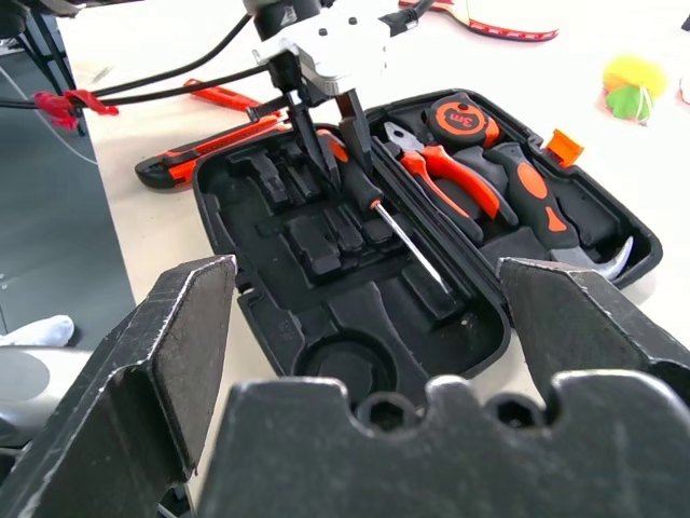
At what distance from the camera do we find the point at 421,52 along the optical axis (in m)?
0.48

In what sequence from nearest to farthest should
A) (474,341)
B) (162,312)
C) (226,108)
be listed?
(162,312), (474,341), (226,108)

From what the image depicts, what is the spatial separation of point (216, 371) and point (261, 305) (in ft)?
0.60

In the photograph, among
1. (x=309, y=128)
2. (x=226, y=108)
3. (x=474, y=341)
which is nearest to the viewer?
(x=474, y=341)

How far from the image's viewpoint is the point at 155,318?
6.5 cm

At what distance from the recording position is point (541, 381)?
0.276 ft

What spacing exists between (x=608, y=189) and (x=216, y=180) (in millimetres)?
315

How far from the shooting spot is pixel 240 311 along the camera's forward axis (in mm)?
278

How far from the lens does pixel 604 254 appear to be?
0.992ft

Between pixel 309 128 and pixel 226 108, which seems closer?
pixel 309 128

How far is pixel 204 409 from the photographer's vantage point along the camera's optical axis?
0.07 meters

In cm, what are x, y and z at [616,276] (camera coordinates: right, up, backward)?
(17.4, -1.4, -27.0)

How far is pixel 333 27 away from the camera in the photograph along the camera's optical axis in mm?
236

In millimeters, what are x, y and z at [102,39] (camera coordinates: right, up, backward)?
(-269, 243, -480)

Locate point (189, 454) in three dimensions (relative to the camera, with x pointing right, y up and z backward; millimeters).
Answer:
(-24, -32, -68)

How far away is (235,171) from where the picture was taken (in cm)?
33.8

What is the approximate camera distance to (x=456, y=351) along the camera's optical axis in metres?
0.25

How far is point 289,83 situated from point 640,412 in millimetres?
278

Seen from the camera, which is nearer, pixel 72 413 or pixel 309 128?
pixel 72 413

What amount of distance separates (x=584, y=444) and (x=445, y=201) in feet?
0.91

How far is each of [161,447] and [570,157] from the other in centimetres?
35.7

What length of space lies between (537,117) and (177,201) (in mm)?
338

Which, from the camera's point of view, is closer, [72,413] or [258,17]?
[72,413]
